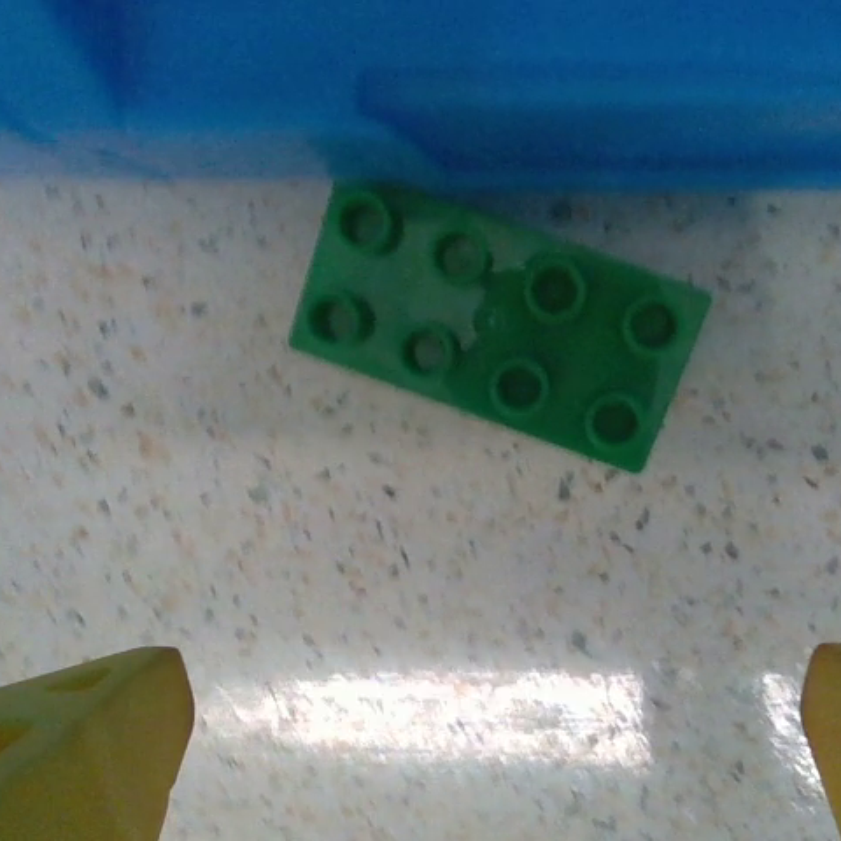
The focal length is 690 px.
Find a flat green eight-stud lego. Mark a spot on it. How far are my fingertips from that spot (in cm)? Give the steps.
Where the fingertips would meet: at (494, 682), depth ≈ 9.3 cm
Flat green eight-stud lego: at (500, 347), depth ≈ 11.2 cm
Ahead = object depth − fingertip depth = 11.2 − 9.3 = 1.9 cm
Right of the fingertips ≈ 0.1 cm
Down from the fingertips ≈ -4.8 cm
Distance = √(ahead² + right² + down²) = √(1.9² + 0.1² + (-4.8)²) = 5.2 cm
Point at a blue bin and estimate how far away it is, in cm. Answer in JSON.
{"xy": [622, 90], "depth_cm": 6.9}
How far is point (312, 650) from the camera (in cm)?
14.5
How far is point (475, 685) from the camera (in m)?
0.14
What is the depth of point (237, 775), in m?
0.15
